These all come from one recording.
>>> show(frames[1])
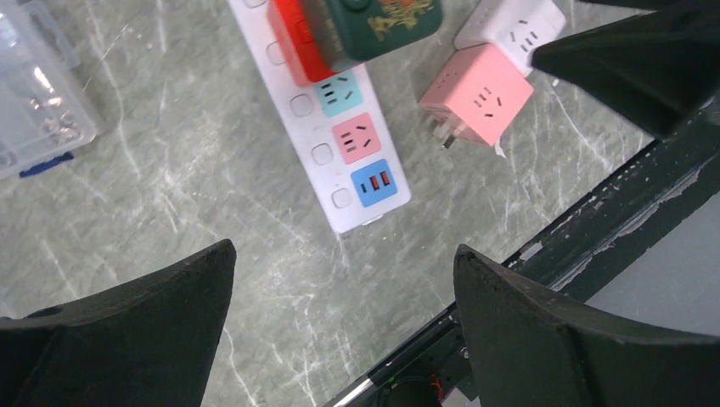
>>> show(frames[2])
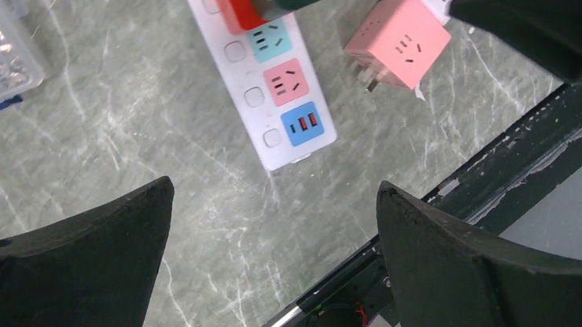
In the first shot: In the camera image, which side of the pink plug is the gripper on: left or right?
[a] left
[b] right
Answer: a
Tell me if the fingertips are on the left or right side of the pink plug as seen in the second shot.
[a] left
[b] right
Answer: a
